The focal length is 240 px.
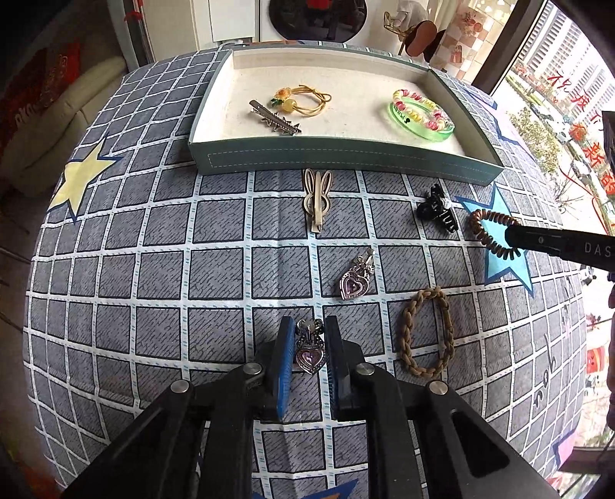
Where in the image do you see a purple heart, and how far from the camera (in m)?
[310, 354], 0.128 m

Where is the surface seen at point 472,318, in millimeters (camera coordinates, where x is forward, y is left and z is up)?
(152, -128, -44)

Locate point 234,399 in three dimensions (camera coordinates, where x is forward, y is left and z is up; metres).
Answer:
(0.062, 0.023, -0.043)

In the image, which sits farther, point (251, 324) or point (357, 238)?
point (357, 238)

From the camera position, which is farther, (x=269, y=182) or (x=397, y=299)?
(x=269, y=182)

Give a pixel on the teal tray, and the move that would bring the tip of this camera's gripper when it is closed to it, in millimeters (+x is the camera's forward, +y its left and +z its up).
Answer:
[342,156], offset (34, -24, 115)

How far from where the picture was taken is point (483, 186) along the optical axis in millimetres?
202

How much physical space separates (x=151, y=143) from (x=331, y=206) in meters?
0.195

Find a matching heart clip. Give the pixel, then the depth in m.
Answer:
(356, 282), 0.148 m

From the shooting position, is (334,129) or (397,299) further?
(334,129)

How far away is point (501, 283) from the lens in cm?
16.5

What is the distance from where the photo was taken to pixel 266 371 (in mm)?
79

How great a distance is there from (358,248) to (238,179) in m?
0.105

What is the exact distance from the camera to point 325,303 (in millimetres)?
146

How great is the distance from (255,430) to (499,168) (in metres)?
0.302

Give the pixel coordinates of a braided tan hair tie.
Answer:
(426, 332)

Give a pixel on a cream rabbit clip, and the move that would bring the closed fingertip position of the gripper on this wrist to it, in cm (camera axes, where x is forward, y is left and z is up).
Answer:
(317, 197), offset (3.6, -0.6, 8.2)

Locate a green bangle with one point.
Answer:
(423,123)

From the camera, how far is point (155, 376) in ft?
0.386

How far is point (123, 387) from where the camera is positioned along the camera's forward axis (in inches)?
4.34

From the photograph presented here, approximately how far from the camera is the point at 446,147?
0.684 feet

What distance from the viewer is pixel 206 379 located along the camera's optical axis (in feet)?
0.403

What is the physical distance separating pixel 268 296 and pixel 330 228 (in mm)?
63
